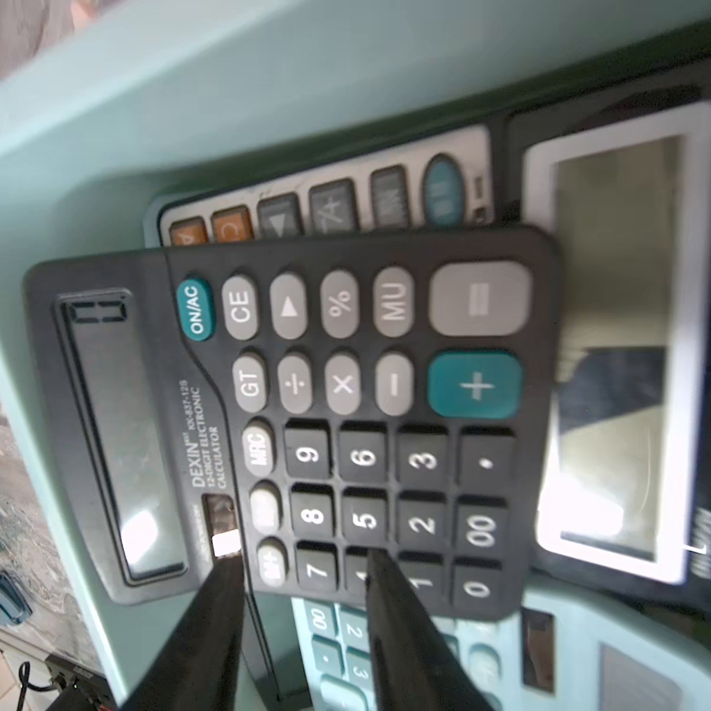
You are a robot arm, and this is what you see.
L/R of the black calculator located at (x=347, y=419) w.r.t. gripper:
Right
